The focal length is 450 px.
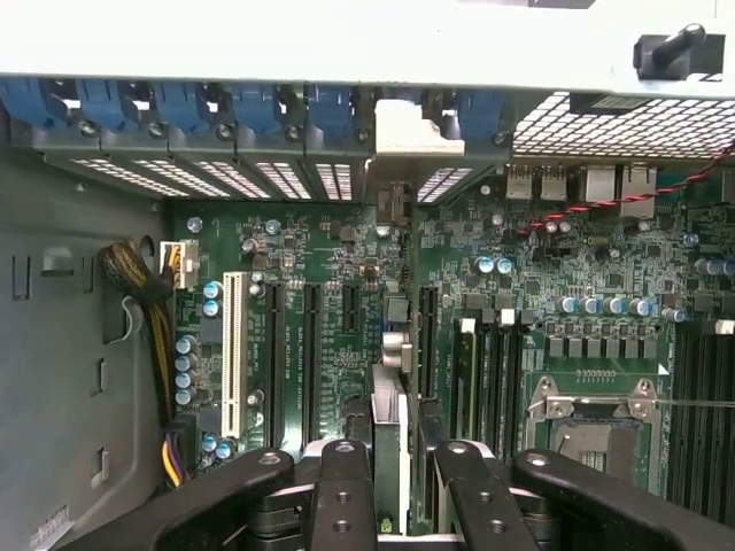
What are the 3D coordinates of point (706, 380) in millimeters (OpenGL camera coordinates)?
(190, -56, -249)

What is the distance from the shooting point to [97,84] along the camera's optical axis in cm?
11.7

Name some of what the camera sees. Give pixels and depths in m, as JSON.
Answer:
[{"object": "gpu", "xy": [389, 442], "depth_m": 0.129}, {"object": "CPU socket", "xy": [592, 418], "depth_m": 0.248}]

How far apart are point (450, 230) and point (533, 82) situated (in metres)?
0.152

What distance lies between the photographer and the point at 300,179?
17.6cm

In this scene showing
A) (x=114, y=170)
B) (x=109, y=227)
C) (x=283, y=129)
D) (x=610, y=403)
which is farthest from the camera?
(x=610, y=403)

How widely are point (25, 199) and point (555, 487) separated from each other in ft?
0.559

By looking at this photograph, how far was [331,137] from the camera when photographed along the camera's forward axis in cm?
13.4

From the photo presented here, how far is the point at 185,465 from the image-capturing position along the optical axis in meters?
0.229

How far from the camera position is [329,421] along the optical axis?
0.246 m

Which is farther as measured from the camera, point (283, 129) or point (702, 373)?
point (702, 373)

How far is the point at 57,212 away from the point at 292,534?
0.447 feet

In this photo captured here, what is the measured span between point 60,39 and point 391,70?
6.8cm

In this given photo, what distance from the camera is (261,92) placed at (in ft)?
0.387

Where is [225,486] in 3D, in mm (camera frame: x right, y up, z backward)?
(-28, -41, -90)

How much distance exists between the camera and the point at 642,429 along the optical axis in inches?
9.73

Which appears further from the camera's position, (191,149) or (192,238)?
(192,238)

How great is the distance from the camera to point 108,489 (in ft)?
0.641
